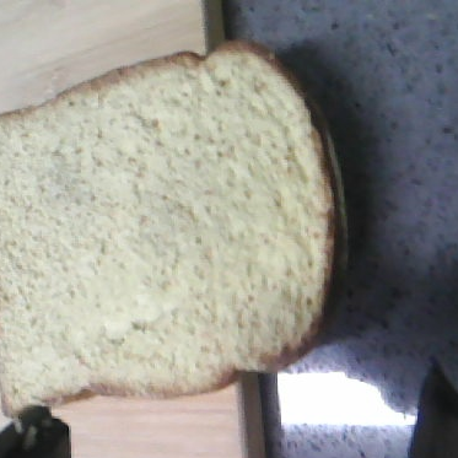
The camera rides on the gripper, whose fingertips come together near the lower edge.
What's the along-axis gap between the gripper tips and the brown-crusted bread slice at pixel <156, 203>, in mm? 102 millimeters.
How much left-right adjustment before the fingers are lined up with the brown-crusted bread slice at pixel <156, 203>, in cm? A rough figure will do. Left 3 centimeters.
